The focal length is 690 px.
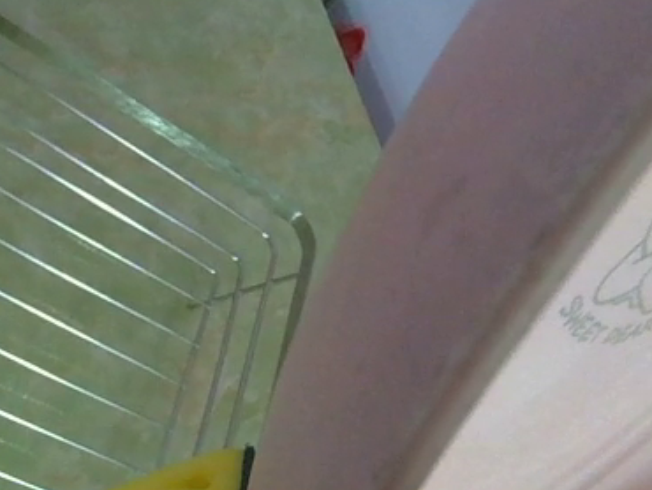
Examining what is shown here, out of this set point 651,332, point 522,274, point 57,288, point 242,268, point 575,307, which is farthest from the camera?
point 242,268

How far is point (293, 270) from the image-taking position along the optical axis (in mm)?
581

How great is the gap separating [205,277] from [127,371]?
0.098 metres

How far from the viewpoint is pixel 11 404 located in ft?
1.274

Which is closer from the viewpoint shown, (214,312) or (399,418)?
(399,418)

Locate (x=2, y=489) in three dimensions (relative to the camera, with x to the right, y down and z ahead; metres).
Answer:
(-0.179, 0.135, 0.370)

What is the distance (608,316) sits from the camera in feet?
0.431

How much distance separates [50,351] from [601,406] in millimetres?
349

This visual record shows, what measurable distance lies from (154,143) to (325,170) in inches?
7.19

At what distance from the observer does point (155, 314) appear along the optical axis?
18.68 inches

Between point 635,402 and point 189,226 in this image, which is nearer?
point 635,402

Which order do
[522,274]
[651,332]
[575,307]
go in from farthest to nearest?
1. [651,332]
2. [575,307]
3. [522,274]

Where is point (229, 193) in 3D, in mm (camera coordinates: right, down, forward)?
(-79, -43, 562)

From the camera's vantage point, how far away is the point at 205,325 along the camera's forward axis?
0.496m

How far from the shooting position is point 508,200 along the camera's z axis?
47 mm

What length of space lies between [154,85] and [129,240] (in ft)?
0.467

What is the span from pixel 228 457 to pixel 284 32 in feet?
2.118

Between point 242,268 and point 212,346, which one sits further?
point 242,268

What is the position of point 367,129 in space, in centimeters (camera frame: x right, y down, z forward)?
(4.2, -12.0, 72.2)

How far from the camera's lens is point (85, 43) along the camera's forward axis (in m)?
0.515

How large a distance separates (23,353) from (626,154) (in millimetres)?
419

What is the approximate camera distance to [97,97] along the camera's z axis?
1.660 feet

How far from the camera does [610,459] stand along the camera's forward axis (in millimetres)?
167
